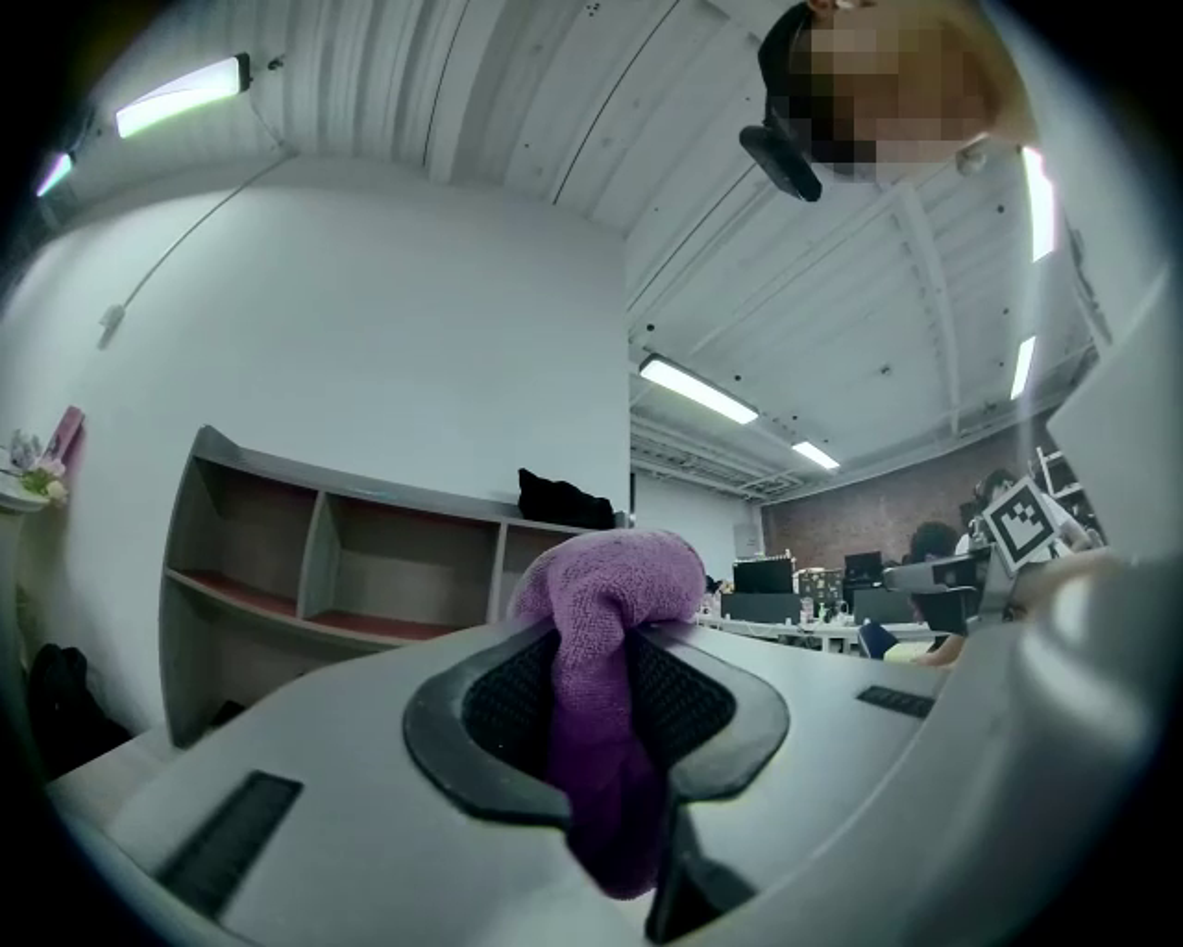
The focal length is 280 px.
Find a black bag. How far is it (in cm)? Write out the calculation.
Pixel: (564, 498)
Edge pixels: (520, 491), (615, 522)
Span in the image = √((615 − 520)² + (522 − 491)²) = 100 px
Real span ≈ 21.2 cm
Distance = focal length × real span ÷ span in the image = 280 × 21.2 ÷ 100 = 59.4 cm
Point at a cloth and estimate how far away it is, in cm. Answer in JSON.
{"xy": [601, 692], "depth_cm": 8.1}
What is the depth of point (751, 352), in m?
2.06
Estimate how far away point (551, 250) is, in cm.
97.8
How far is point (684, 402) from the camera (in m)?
2.76
